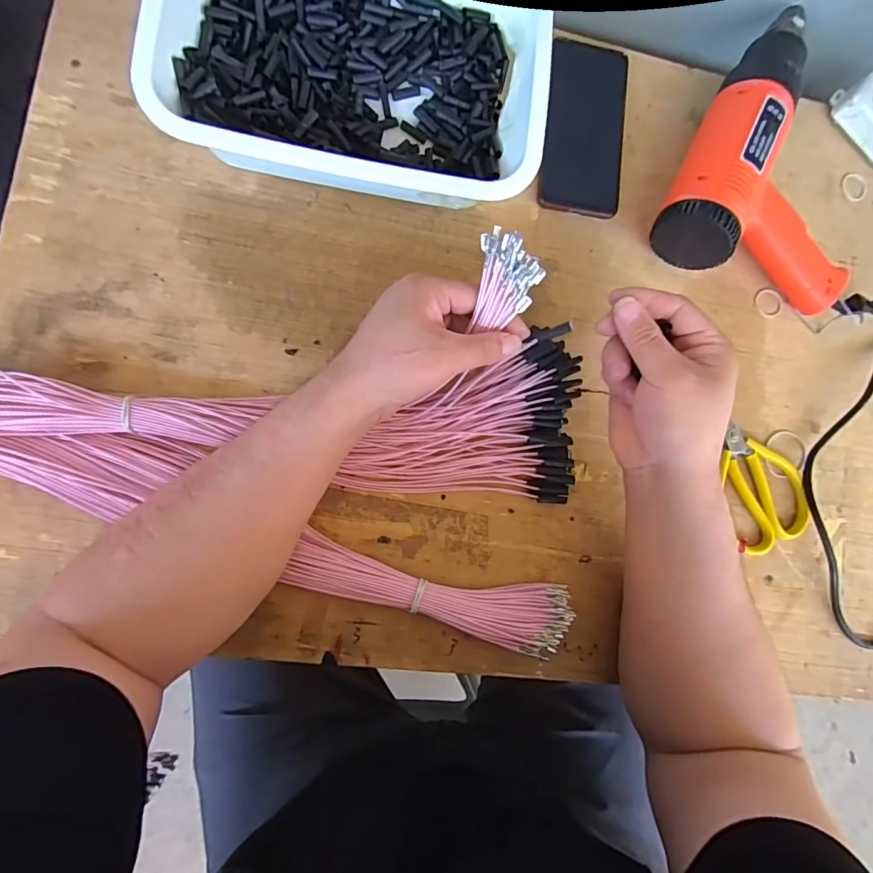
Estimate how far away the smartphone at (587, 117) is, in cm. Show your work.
Edge pixels: (593, 44), (574, 213)
Actual size across the view ≈ 15.9 cm
Apparent size = √((593 - 574)² + (213 - 44)²) = 170 px
Focal length ≈ 470 px
Depth = focal length · actual size / apparent size = 470 · 15.9 / 170 = 44.0 cm
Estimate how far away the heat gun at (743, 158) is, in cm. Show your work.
Edge pixels: (797, 5), (799, 313)
Actual size across the view ≈ 28.6 cm
Apparent size = √((799 - 797)² + (313 - 5)²) = 308 px
Depth = focal length · actual size / apparent size = 470 · 28.6 / 308 = 43.6 cm
